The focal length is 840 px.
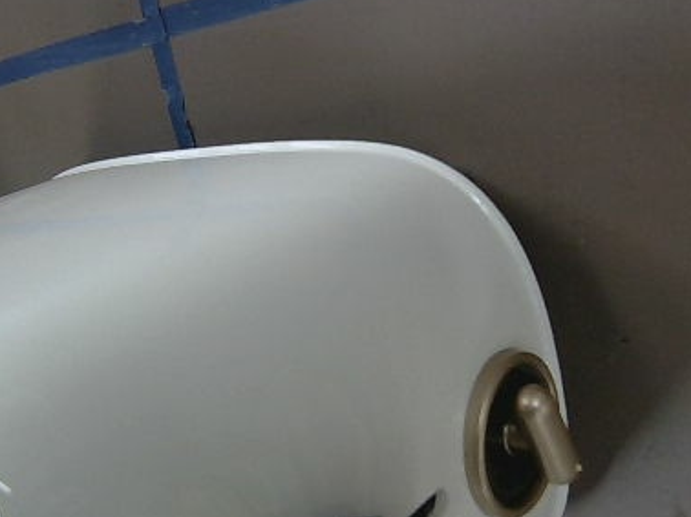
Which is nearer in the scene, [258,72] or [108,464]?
[108,464]

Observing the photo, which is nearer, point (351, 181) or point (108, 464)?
point (108, 464)

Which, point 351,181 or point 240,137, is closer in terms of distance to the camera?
point 351,181

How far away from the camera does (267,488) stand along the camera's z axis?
6.02 inches

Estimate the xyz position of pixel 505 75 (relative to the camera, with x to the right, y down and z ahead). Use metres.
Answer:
(0.041, -0.047, 0.218)

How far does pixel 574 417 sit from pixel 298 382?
0.361ft

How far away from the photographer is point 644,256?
0.212 meters

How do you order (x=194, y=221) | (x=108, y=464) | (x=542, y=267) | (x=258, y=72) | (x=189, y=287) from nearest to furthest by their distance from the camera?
(x=108, y=464) → (x=189, y=287) → (x=194, y=221) → (x=542, y=267) → (x=258, y=72)

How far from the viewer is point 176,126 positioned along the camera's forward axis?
1.004 feet

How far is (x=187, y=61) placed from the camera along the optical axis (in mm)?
291

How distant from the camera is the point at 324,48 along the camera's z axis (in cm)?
25.2

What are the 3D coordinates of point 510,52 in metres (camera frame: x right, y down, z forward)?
(0.042, -0.052, 0.215)

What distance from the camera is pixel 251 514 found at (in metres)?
0.150

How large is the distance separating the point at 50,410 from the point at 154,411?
1.7cm

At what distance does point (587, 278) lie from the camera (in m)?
0.224

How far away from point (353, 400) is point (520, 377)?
0.051 metres

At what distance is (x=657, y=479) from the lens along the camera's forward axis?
0.232m

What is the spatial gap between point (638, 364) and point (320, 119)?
4.61 inches

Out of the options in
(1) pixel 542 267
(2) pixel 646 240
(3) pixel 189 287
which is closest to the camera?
(3) pixel 189 287

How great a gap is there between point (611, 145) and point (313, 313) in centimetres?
8.9

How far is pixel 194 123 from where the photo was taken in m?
0.299

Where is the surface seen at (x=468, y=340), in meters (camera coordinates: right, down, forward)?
(0.028, 0.019, 0.195)

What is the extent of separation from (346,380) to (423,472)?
0.092ft
